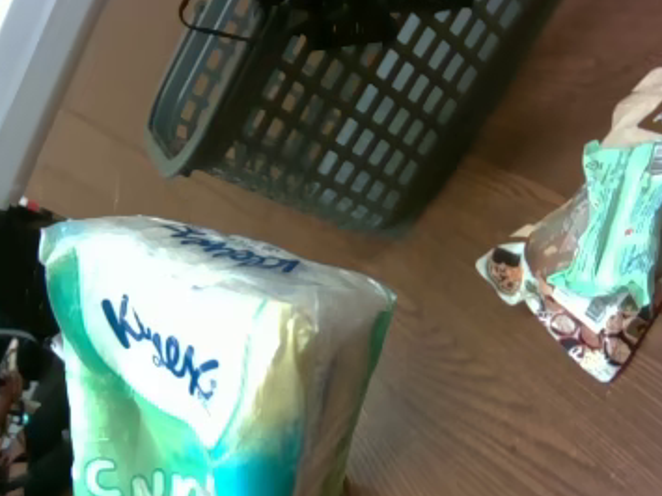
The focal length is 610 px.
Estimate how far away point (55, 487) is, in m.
1.870
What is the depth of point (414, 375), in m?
0.606
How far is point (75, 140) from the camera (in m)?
0.882
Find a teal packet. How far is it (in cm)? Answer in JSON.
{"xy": [636, 176], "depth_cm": 41.2}
